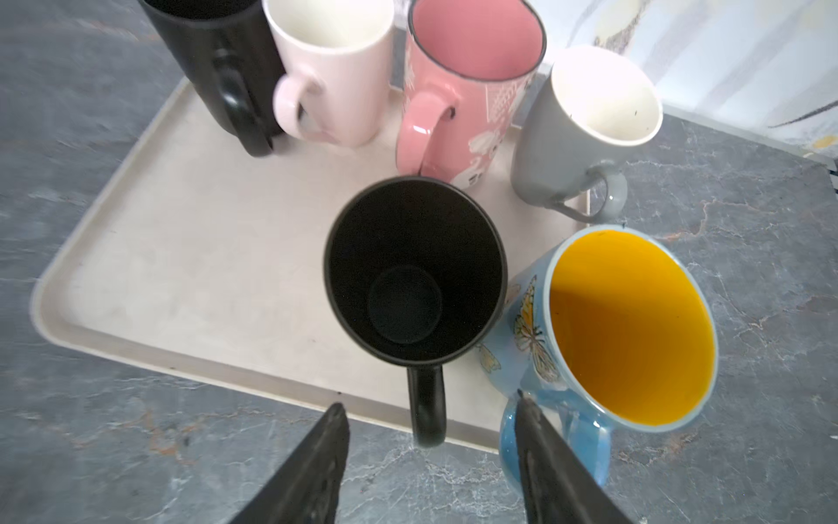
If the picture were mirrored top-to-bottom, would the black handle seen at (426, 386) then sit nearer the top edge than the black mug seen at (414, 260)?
Yes
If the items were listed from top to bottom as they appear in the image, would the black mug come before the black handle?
Yes
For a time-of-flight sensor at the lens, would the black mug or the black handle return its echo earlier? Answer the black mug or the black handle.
The black handle
